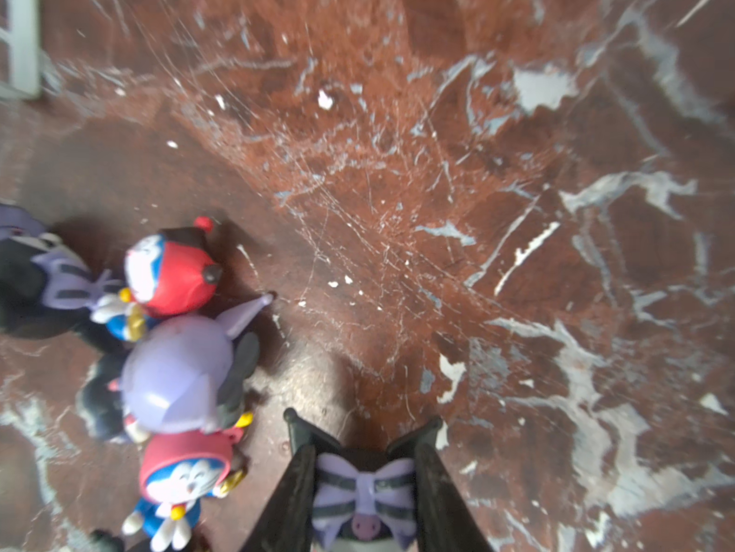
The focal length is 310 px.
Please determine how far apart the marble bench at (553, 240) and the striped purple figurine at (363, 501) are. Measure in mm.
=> 102 mm
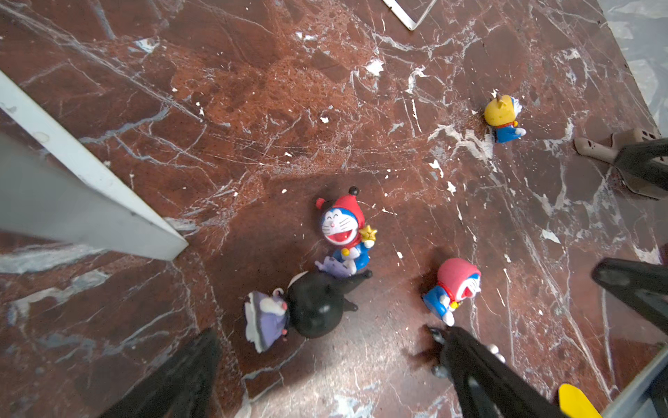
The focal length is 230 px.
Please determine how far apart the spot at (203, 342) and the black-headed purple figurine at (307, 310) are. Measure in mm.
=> 46 mm
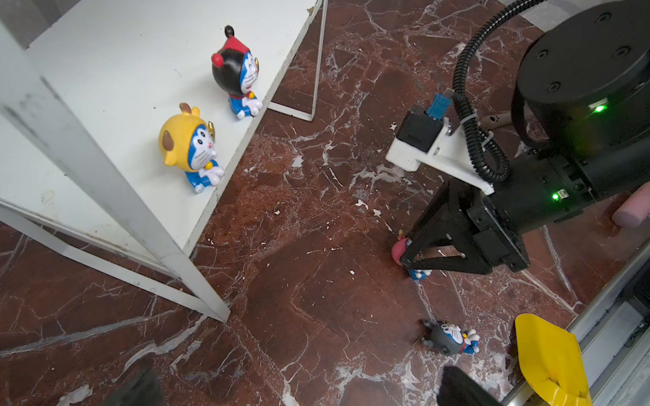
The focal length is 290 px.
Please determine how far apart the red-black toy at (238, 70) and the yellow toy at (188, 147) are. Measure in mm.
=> 61 mm
